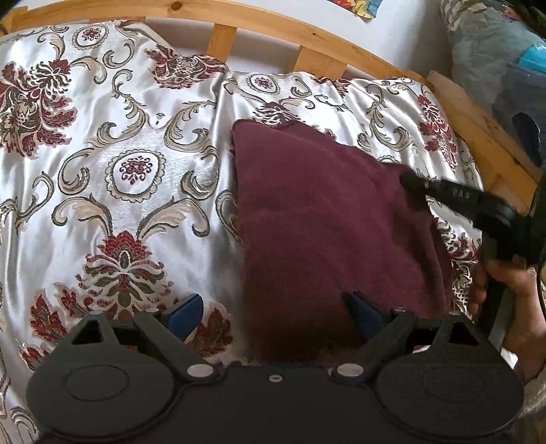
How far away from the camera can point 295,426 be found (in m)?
0.042

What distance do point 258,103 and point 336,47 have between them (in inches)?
10.82

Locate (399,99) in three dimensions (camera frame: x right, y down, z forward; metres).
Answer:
(0.239, -0.263, 0.402)

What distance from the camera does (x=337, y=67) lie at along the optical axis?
18.63 inches

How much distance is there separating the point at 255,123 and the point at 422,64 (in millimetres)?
641

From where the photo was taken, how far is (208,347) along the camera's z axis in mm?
162

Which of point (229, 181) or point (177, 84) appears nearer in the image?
point (229, 181)

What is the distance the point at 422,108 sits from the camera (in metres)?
0.407

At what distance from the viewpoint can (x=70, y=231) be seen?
0.167 metres

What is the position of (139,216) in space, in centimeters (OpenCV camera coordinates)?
(-12.2, -1.8, 20.6)

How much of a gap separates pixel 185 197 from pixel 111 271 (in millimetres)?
100

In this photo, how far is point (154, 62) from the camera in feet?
1.050

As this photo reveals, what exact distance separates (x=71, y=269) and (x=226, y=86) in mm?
328

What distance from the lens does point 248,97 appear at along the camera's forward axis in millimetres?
357

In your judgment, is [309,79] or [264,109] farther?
[309,79]

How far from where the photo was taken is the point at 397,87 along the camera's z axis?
412 mm

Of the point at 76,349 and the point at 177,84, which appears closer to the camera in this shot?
the point at 76,349

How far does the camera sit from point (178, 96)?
31.8cm

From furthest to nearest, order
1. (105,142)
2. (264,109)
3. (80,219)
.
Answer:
(264,109) → (105,142) → (80,219)

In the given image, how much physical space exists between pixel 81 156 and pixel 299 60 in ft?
1.496

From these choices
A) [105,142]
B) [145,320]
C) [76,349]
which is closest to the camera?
[76,349]

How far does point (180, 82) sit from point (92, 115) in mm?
167

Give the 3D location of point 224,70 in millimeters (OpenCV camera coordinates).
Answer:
(-93, -296, 383)
